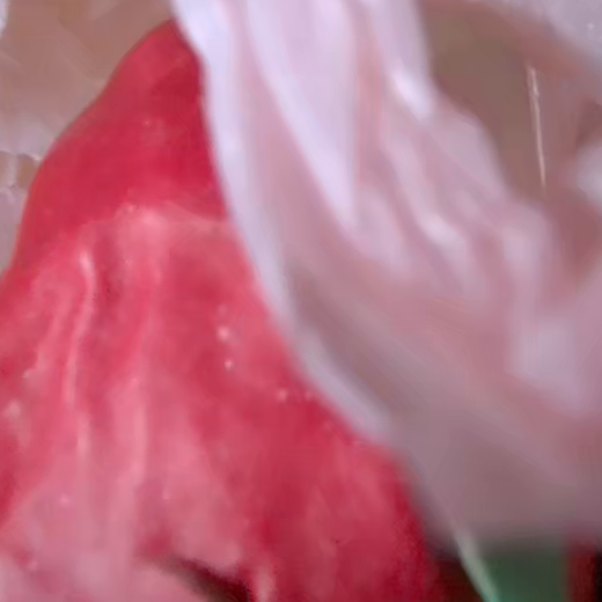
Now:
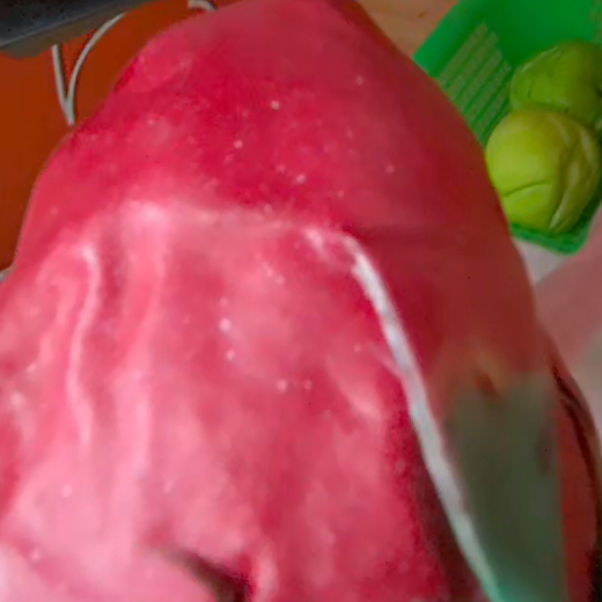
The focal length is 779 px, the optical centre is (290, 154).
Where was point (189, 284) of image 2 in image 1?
moved
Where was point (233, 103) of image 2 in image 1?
moved
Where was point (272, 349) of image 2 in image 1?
moved
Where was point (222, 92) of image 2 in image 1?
moved
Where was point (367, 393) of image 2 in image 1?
moved
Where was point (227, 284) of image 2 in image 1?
moved
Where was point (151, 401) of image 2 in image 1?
moved
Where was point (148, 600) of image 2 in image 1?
moved
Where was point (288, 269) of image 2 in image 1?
moved
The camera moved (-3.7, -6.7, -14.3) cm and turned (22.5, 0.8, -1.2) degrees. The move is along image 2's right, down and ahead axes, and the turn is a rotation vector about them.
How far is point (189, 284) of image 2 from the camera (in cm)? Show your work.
Match in image 1: it moved, so can't triangulate
Estimated depth ≈ 7.4 cm
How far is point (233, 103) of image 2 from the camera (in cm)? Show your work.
Match in image 1: it moved, so can't triangulate
Estimated depth ≈ 8.6 cm
